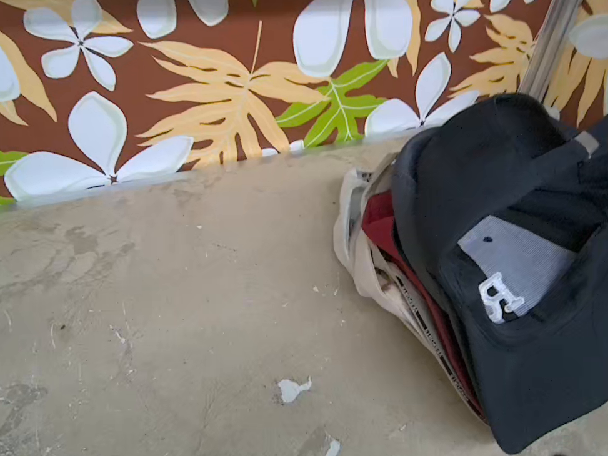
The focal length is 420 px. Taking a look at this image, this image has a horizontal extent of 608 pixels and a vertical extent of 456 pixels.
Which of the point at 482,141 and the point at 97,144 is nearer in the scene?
the point at 482,141

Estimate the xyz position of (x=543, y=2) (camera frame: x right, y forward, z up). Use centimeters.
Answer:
(39.9, 67.8, 34.9)

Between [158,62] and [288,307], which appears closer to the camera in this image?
[288,307]

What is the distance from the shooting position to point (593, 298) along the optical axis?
0.321m

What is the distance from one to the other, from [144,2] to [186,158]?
193 mm

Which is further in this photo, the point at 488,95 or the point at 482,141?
the point at 488,95

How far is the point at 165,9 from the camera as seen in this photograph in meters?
0.500

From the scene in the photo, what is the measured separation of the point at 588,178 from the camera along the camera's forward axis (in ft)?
1.124

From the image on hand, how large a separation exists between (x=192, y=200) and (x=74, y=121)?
0.533ft

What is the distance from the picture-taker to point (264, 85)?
0.596 m

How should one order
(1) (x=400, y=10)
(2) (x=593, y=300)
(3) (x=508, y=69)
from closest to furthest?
(2) (x=593, y=300) < (1) (x=400, y=10) < (3) (x=508, y=69)

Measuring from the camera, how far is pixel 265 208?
544 millimetres

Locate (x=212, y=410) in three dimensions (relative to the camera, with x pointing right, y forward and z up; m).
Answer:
(-0.076, 0.358, -0.145)

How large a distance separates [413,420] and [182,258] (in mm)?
291

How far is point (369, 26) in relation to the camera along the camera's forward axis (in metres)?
0.597

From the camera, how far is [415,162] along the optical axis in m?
0.319

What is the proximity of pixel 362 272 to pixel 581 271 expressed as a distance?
0.601 ft

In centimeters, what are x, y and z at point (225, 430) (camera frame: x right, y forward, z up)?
(-6.3, 34.5, -15.7)

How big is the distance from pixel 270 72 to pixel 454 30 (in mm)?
300

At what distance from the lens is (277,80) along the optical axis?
599 mm

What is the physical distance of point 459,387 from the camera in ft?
1.001

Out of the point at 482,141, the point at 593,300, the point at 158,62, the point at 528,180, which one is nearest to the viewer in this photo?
the point at 528,180

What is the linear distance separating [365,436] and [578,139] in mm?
276
